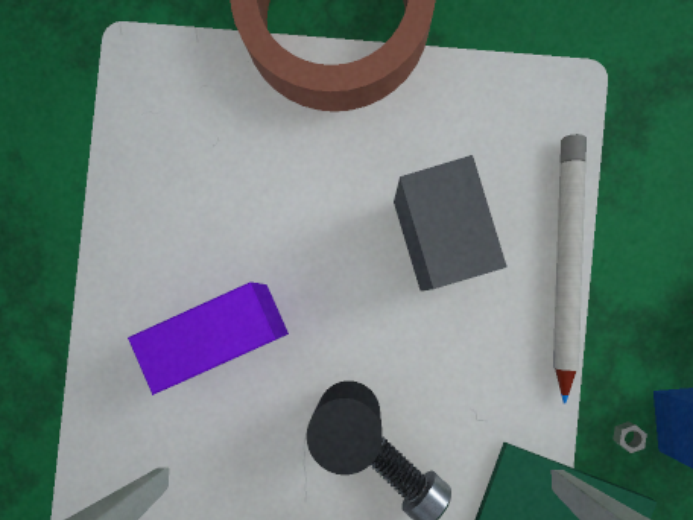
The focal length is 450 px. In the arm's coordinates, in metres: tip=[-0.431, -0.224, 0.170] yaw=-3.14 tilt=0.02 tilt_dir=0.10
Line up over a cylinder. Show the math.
Cylinder: pixel (345, 429)
Spot straight below the gripper: (363, 410)
Error right in the picture ~ -0.008 m
Error up in the picture ~ -0.009 m
Picture right, in the arm's axes = (cos(yaw), sin(yaw)) = (cos(-3.14), sin(-3.14)) = (-1.000, -0.002)
Picture up, in the arm's axes = (-sin(yaw), cos(yaw)) = (0.002, -1.000)
Move = error right * picture right + error up * picture up = -0.008 * (-1.000, -0.002) + (-0.009) * (0.002, -1.000) = (0.008, 0.009) m
Target = tip + move = (-0.431, -0.224) + (0.008, 0.009) = (-0.423, -0.215) m
Length of the move = sqrt(0.008**2 + 0.009**2) = 0.012 m
Lined up to begin with (within 0.02 m)? 0.012 < 0.02, so yes
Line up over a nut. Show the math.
Nut: pixel (637, 437)
Spot straight below the gripper: (363, 410)
Error right in the picture ~ 0.143 m
Error up in the picture ~ -0.022 m
Picture right, in the arm's axes = (cos(yaw), sin(yaw)) = (cos(-3.14), sin(-3.14)) = (-1.000, -0.002)
Picture up, in the arm's axes = (-sin(yaw), cos(yaw)) = (0.002, -1.000)
Move = error right * picture right + error up * picture up = 0.143 * (-1.000, -0.002) + (-0.022) * (0.002, -1.000) = (-0.143, 0.022) m
Target = tip + move = (-0.431, -0.224) + (-0.143, 0.022) = (-0.574, -0.202) m
Length of the move = sqrt((-0.143)**2 + 0.022**2) = 0.145 m
Lined up to begin with (within 0.02 m)? 0.145 >= 0.02, so no
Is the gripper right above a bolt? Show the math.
Bolt: pixel (414, 485)
Spot straight below the gripper: (363, 410)
Error right in the picture ~ 0.025 m
Error up in the picture ~ -0.043 m
Picture right, in the arm's axes = (cos(yaw), sin(yaw)) = (cos(-3.14), sin(-3.14)) = (-1.000, -0.002)
Picture up, in the arm's axes = (-sin(yaw), cos(yaw)) = (0.002, -1.000)
Move = error right * picture right + error up * picture up = 0.025 * (-1.000, -0.002) + (-0.043) * (0.002, -1.000) = (-0.025, 0.043) m
Target = tip + move = (-0.431, -0.224) + (-0.025, 0.043) = (-0.456, -0.181) m
Length of the move = sqrt((-0.025)**2 + 0.043**2) = 0.050 m
Lined up (within 0.02 m)? 0.050 >= 0.02, so no
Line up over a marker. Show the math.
Marker: pixel (569, 260)
Spot straight below the gripper: (363, 410)
Error right in the picture ~ 0.104 m
Error up in the picture ~ 0.069 m
Picture right, in the arm's axes = (cos(yaw), sin(yaw)) = (cos(-3.14), sin(-3.14)) = (-1.000, -0.002)
Picture up, in the arm's axes = (-sin(yaw), cos(yaw)) = (0.002, -1.000)
Move = error right * picture right + error up * picture up = 0.104 * (-1.000, -0.002) + 0.069 * (0.002, -1.000) = (-0.104, -0.069) m
Target = tip + move = (-0.431, -0.224) + (-0.104, -0.069) = (-0.535, -0.293) m
Length of the move = sqrt((-0.104)**2 + (-0.069)**2) = 0.125 m
Lined up to begin with (within 0.02 m)? 0.125 >= 0.02, so no
